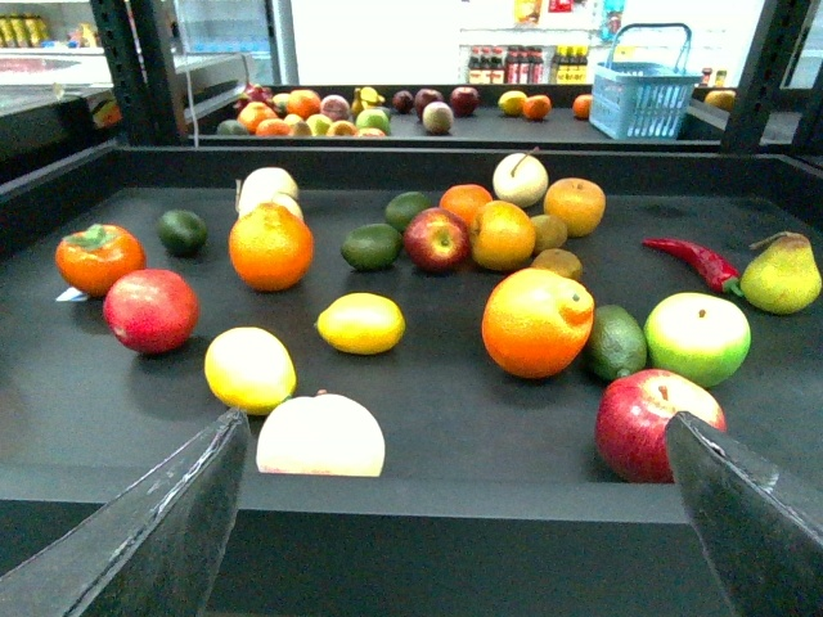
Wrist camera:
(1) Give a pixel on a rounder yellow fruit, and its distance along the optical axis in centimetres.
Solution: (248, 370), 41.6 centimeters
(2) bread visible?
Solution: No.
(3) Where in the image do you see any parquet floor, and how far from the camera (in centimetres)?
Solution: I don't see any parquet floor in this image.
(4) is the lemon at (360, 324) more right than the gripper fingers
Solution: No.
